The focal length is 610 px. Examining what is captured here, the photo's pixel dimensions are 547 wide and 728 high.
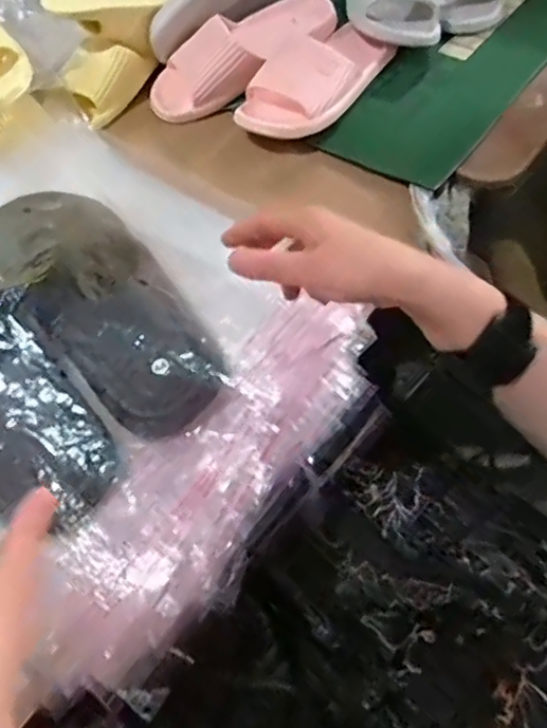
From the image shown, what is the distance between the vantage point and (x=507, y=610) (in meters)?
0.502

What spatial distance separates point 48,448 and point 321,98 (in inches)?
18.51

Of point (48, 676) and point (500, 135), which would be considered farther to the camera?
point (500, 135)

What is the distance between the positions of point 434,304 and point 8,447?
301 millimetres

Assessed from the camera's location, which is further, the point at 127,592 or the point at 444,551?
the point at 444,551

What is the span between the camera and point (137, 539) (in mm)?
431

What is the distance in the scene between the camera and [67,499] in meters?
0.418

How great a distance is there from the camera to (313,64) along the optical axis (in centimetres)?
65.7

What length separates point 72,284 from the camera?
1.517 ft

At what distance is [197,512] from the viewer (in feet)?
1.476

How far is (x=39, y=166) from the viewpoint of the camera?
61.8 cm

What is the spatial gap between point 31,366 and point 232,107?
44.1cm

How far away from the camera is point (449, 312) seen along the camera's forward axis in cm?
39.3

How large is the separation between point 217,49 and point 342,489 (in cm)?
53.8

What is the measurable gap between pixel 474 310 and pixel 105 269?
0.273 meters

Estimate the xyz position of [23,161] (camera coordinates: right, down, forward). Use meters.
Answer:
(-0.269, -0.219, 0.624)

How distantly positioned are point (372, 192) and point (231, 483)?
0.376 meters

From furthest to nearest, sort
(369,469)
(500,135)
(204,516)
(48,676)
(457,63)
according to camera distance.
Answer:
(457,63) → (500,135) → (369,469) → (204,516) → (48,676)

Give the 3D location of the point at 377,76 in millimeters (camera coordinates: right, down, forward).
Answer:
(134, -372, 743)

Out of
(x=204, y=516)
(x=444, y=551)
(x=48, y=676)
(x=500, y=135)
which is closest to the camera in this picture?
(x=48, y=676)

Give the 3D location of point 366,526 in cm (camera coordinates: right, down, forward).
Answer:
(8.3, 14.3, 58.4)

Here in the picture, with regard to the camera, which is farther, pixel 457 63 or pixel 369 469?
pixel 457 63

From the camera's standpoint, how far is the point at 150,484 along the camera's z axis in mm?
447
